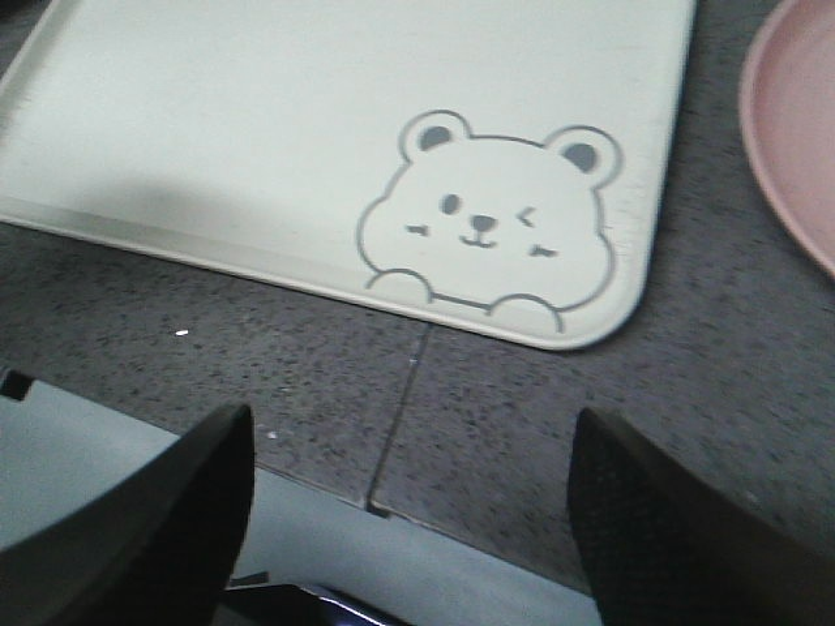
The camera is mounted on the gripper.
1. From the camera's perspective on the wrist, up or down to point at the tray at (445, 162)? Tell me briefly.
Looks like up.
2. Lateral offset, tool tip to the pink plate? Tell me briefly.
Something like 0.16 m to the right.
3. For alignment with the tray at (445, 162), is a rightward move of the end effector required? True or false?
True
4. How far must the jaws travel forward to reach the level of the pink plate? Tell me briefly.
Estimated 0.18 m.
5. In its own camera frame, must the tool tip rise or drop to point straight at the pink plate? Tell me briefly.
Camera frame says up.
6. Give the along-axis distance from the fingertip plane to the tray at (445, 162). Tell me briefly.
0.21 m more.
